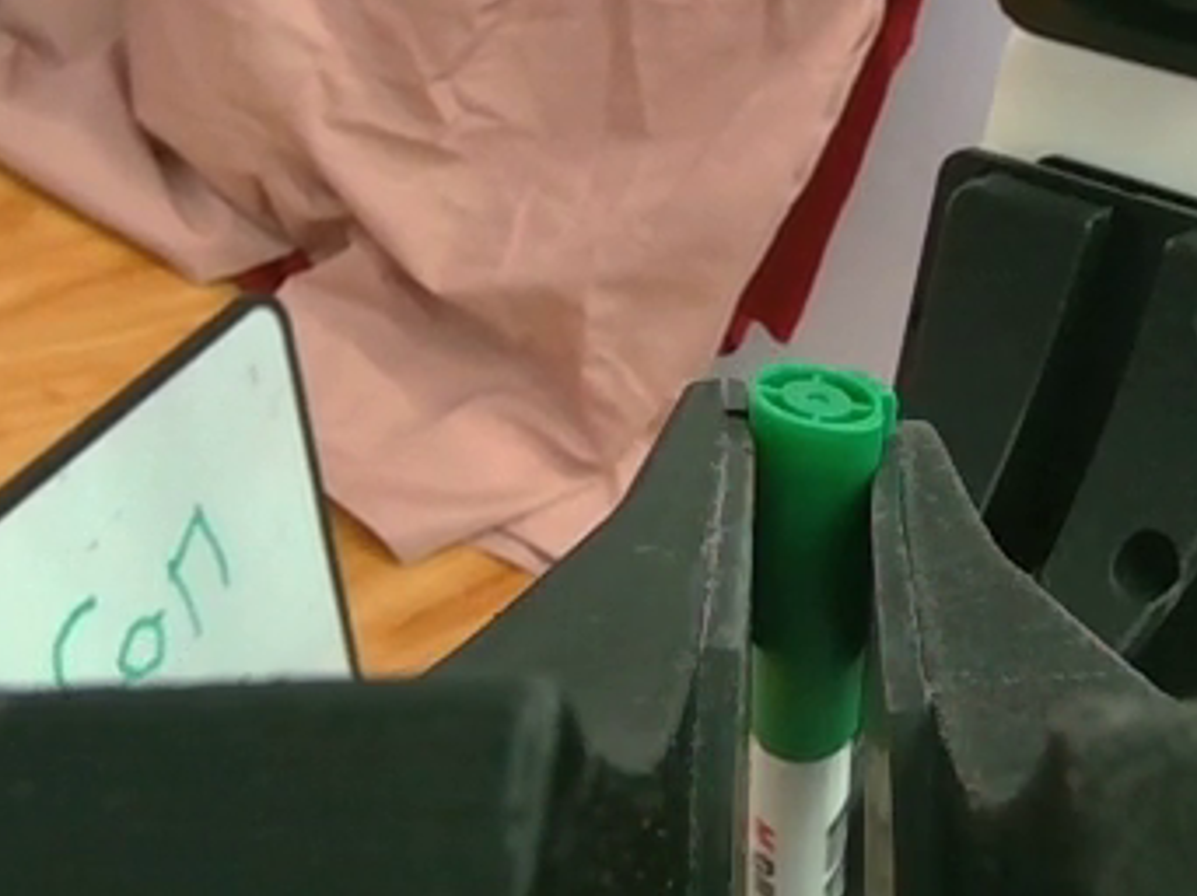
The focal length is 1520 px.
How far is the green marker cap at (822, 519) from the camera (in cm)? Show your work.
Actual span ~ 3.5 cm
Endpoints: (822, 369), (822, 757)
Span in pixels = 757 - 369 = 388 px
Depth = focal length * actual span / span in pixels = 1520 * 3.5 / 388 = 13.7 cm
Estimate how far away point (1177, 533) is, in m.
0.190
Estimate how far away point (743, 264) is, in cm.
77.8
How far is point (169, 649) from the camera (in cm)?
45.7
